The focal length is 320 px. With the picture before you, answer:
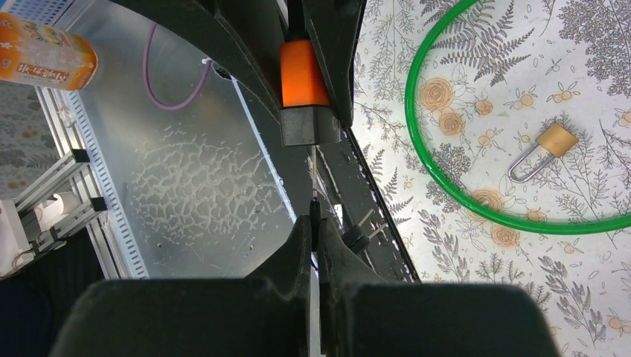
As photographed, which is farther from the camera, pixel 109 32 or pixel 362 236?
pixel 109 32

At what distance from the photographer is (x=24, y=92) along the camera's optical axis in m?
1.780

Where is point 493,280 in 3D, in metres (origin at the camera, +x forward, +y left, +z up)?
(0.387, -0.213, -0.119)

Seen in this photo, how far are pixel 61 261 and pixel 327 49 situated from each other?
0.865 metres

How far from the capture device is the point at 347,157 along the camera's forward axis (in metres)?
0.444

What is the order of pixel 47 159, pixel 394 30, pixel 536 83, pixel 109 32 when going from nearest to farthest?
pixel 536 83 < pixel 394 30 < pixel 109 32 < pixel 47 159

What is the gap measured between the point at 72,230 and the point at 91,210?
0.304 feet

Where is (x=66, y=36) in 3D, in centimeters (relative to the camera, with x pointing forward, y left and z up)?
(56.7, 44.9, 25.9)

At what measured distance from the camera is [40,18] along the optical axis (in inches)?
24.58

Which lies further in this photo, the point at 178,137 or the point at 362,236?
the point at 178,137

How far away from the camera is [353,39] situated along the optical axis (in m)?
0.107

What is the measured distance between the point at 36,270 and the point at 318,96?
0.935 meters

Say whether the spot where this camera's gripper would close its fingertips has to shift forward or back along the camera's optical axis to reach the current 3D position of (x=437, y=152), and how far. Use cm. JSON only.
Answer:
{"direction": "forward", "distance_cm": 25.1}

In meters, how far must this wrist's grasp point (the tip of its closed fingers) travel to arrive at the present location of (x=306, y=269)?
0.062

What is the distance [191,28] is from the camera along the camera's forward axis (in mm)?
98

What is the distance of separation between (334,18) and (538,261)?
0.394m

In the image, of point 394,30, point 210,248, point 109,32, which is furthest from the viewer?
point 109,32

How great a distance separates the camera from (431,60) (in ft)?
1.292

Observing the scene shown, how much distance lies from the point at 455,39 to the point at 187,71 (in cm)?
41.1

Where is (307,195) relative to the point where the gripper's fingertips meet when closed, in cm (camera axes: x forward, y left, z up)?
(31.8, 1.5, -0.2)

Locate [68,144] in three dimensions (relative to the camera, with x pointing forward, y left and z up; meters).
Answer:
(0.669, 0.525, 0.079)

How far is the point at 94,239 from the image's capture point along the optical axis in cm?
66.0

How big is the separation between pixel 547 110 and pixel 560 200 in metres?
0.101

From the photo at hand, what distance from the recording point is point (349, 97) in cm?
13.6

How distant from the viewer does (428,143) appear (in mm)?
403

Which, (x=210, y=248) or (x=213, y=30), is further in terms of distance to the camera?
(x=210, y=248)

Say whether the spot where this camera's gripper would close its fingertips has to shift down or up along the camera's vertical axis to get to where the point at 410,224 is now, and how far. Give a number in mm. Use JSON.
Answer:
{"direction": "down", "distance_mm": 37}
